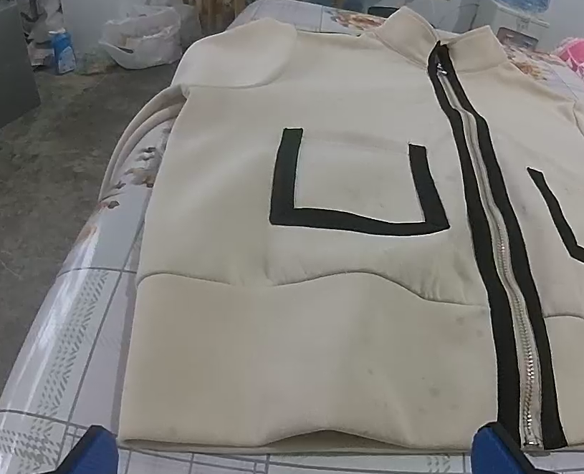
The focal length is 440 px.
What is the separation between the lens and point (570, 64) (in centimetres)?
73.4

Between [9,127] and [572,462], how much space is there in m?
1.606

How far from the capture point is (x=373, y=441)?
194 millimetres

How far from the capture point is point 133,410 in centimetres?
19.0

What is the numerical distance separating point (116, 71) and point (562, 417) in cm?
171.1

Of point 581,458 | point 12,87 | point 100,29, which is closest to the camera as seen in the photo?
point 581,458

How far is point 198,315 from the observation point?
232 mm

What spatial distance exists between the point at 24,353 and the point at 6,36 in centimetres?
135.6

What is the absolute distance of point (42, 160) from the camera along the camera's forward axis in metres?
1.114

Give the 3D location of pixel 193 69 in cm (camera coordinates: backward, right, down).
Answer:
(-42.9, -10.1, -17.7)

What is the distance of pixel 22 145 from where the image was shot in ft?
3.815

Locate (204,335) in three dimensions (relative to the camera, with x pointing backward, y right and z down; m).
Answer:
(-0.224, -0.046, 0.051)

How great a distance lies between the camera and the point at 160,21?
4.898 feet

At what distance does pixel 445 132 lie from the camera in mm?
388

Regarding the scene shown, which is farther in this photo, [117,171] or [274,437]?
[117,171]

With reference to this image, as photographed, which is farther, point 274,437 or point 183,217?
point 183,217

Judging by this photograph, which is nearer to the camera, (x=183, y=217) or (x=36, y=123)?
(x=183, y=217)

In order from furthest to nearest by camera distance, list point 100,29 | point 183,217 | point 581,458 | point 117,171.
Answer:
point 100,29
point 117,171
point 183,217
point 581,458

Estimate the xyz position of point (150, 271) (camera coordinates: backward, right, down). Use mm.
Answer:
(-250, -84, 18)

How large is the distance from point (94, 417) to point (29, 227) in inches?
36.28

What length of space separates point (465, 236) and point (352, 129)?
12.9 cm

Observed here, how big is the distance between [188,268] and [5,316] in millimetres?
746

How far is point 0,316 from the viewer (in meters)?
0.761
